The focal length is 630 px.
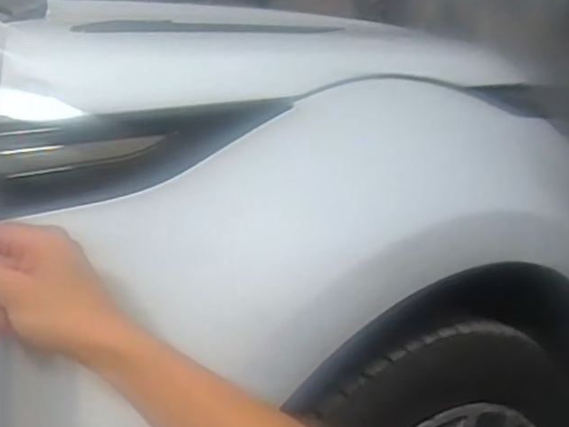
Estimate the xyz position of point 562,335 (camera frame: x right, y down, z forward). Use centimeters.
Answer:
(36.4, 16.3, 86.1)

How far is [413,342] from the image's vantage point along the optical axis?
704mm

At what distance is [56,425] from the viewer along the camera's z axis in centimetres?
45.7

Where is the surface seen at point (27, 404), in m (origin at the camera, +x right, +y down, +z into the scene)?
(-0.190, 0.142, 0.445)

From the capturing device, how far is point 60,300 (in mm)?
382

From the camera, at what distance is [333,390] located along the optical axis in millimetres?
649

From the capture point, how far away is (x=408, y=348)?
2.304 ft

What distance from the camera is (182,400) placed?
0.36 metres

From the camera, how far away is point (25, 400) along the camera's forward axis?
44.4 cm

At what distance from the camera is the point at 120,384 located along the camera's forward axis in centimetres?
38.5

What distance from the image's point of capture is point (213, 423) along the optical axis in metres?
0.35

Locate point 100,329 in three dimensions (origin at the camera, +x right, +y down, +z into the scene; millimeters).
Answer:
(-114, 72, 376)
